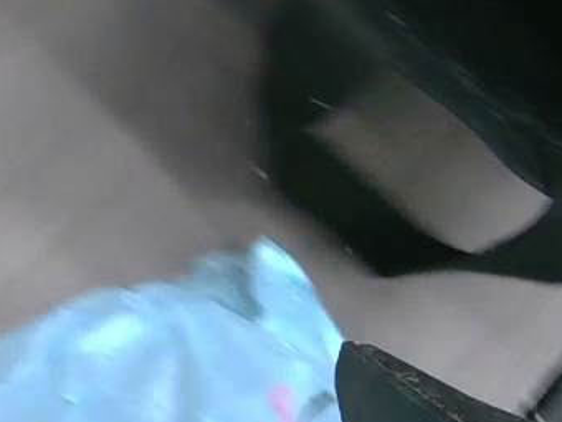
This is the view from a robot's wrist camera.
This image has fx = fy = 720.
Tell me how far into the scene pixel (15, 239) sits, measured from the camera. Roughly is fine. Tell me briefly. Roughly 36 cm.
Tell me how far into the scene pixel (65, 158) sits, measured from the camera. Roughly is fine. Tell me briefly. Roughly 38 cm.
Tell me how far into the scene pixel (12, 5) sits, measured from the camera. Roughly is fine. Tell me briefly. Roughly 40 cm.
Tell me how far into the scene pixel (300, 159) sits, measured from the camera. Roughly is fine. Tell me briefly. Roughly 42 cm.
Tell me how far into the scene pixel (280, 404) sits, measured from the camera. Roughly is fine. Tell me briefly. Roughly 28 cm.
Tell me how far into the scene pixel (214, 58) sits, measured from the camera. Roughly is fine. Tell me briefly. Roughly 42 cm.
